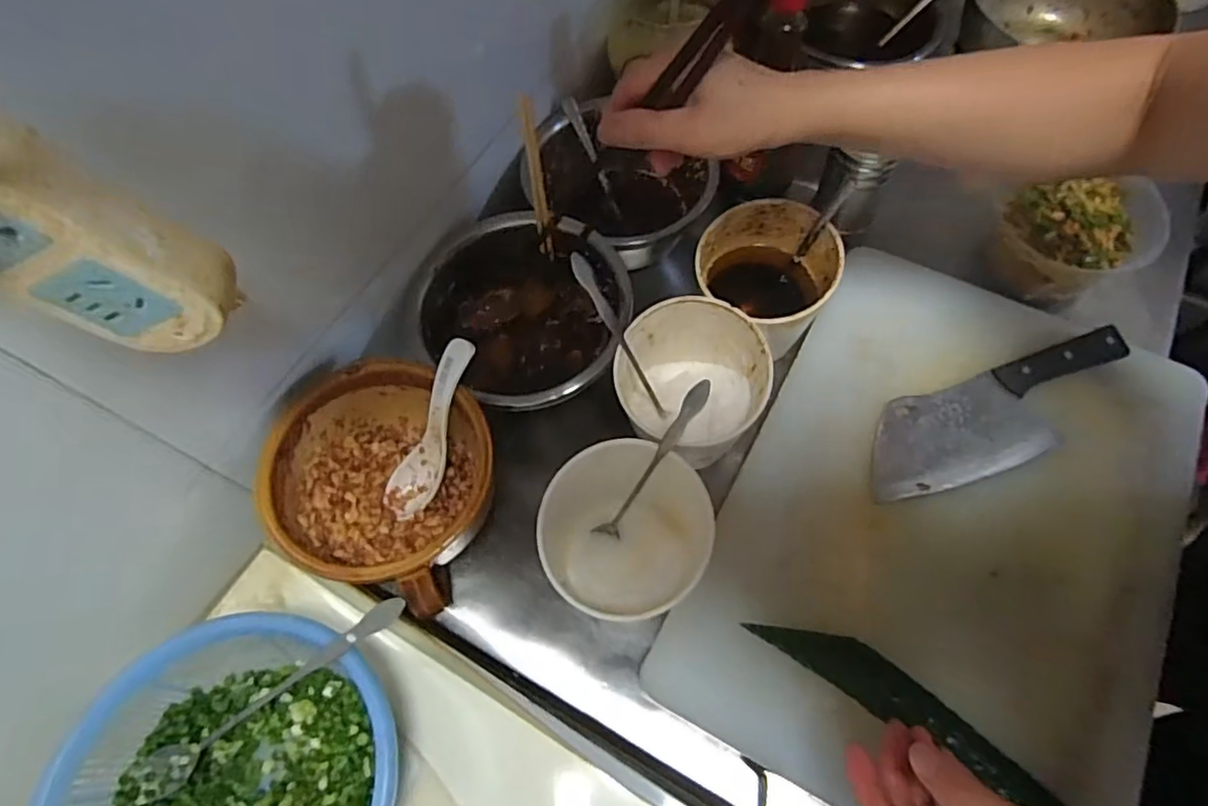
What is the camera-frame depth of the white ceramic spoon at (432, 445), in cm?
46.0
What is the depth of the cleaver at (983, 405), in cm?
51.8
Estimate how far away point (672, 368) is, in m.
0.46
